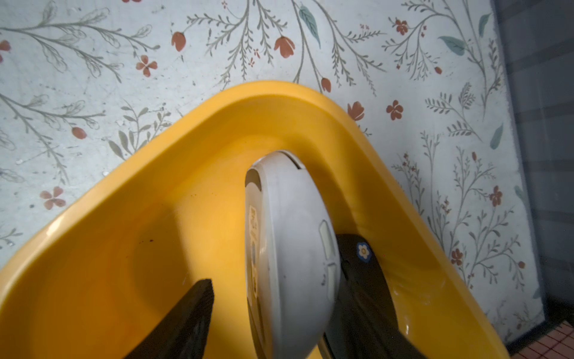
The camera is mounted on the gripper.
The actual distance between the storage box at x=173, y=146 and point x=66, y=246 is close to 5.2 centimeters.
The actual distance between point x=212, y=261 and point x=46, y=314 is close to 7.3 centimeters.
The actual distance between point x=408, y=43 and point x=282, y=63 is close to 12.4 centimeters.
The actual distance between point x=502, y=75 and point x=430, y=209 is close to 16.1 centimeters.
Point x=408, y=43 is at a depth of 18.4 centimeters.
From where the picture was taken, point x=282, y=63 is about 15.6 centimeters away.
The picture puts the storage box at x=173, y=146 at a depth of 7.7 centimeters.
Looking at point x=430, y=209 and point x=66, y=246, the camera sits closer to point x=66, y=246.
